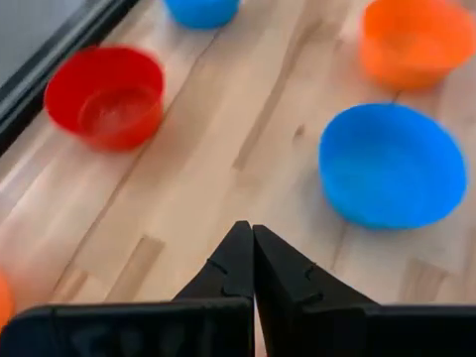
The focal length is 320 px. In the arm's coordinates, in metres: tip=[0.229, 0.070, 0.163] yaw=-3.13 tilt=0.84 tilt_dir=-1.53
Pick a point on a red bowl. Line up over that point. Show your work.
Red bowl: pixel (105, 88)
Going straight down, the gripper lands at: (247, 304)
Gap right in the picture ≈ -0.147 m
Gap up in the picture ≈ 0.222 m
Picture right, in the arm's axes = (cos(yaw), sin(yaw)) = (cos(-3.13), sin(-3.13)) = (-1.000, -0.012)
Picture up, in the arm's axes = (-sin(yaw), cos(yaw)) = (0.012, -1.000)
Move = gap right · picture right + gap up · picture up = -0.147 · (-1.000, -0.012) + 0.222 · (0.012, -1.000) = (0.150, -0.220) m
Goal = tip + move = (0.229, 0.070) + (0.150, -0.220) = (0.379, -0.150) m
Distance to move = √(0.150² + (-0.220)²) = 0.266 m
Lined up to begin with (within 0.02 m)? 0.266 ≥ 0.02, so no
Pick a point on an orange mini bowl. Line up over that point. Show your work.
Orange mini bowl: pixel (419, 40)
Going straight down, the gripper lands at: (247, 304)
Gap right in the picture ≈ 0.201 m
Gap up in the picture ≈ 0.271 m
Picture right, in the arm's axes = (cos(yaw), sin(yaw)) = (cos(-3.13), sin(-3.13)) = (-1.000, -0.012)
Picture up, in the arm's axes = (-sin(yaw), cos(yaw)) = (0.012, -1.000)
Move = gap right · picture right + gap up · picture up = 0.201 · (-1.000, -0.012) + 0.271 · (0.012, -1.000) = (-0.198, -0.273) m
Goal = tip + move = (0.229, 0.070) + (-0.198, -0.273) = (0.031, -0.203) m
Distance to move = √((-0.198)² + (-0.273)²) = 0.337 m
Lined up to begin with (within 0.02 m)? 0.337 ≥ 0.02, so no
